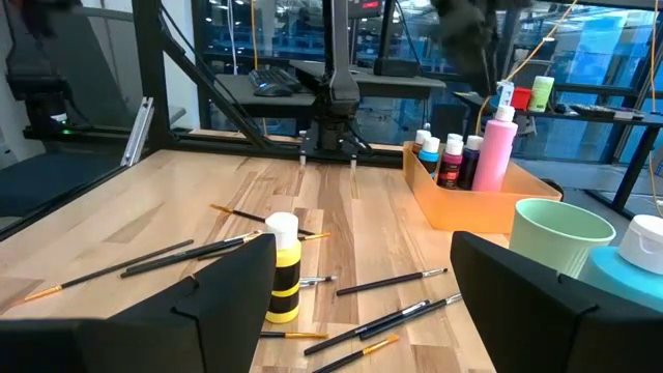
Am I, at my fingertips, closer than 0.1m to the yellow bottle at x=282, y=223? -> no
Camera view: the green cup at x=549, y=238 left or right of the gripper? -> right
gap between jaw tips and the orange tray at x=459, y=210? -> ~0.398m
How far in the gripper's pointing direction does the green cup at x=549, y=238 lie beyond the fingertips? -> ~0.159m
